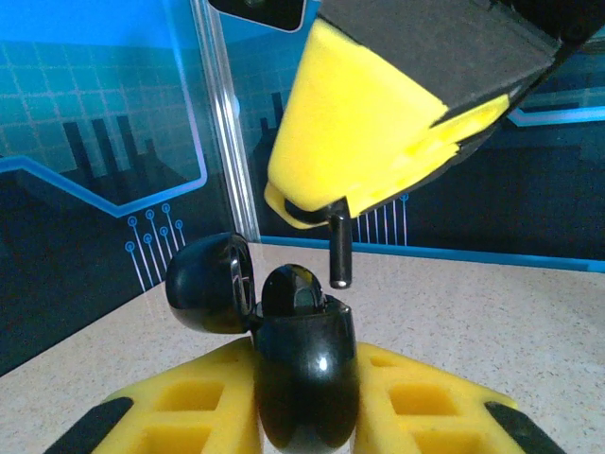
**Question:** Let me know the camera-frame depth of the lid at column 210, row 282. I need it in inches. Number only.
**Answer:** 2.6

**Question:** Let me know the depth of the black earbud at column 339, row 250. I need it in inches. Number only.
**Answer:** 3.7

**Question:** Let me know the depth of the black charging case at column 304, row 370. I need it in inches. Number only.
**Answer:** 2.3

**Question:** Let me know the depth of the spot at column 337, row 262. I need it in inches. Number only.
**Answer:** 3.7

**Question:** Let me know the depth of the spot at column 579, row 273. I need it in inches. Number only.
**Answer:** 19.8

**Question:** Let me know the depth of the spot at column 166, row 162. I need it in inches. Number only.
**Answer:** 26.8

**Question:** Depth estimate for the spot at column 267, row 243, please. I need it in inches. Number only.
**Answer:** 33.2

